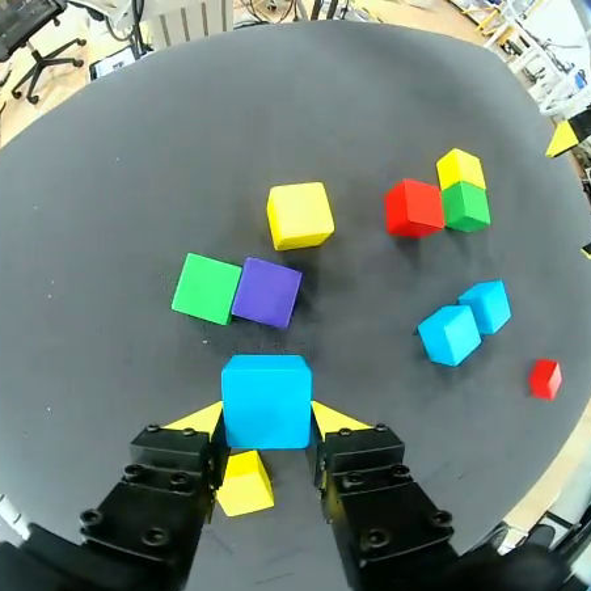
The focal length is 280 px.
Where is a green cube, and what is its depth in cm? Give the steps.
Position in the image: (206, 288)
Opposite edges: (199, 318), (215, 260)
Size in pixels = sqrt((215 - 199)^2 + (318 - 260)^2) = 60 px
Actual size: about 3.0 cm
Distance = focal length * actual size / size in pixels = 280 * 3.0 / 60 = 14.0 cm
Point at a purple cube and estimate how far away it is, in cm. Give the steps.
Position in the image: (266, 291)
Opposite edges: (258, 321), (274, 264)
Size in pixels = sqrt((274 - 258)^2 + (321 - 264)^2) = 59 px
Actual size: about 2.9 cm
Distance = focal length * actual size / size in pixels = 280 * 2.9 / 59 = 13.8 cm
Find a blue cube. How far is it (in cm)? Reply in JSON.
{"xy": [266, 389], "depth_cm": 8.4}
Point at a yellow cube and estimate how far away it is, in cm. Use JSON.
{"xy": [299, 212], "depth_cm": 14.0}
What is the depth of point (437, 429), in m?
0.178
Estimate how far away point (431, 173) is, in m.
0.186
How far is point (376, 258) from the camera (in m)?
0.177
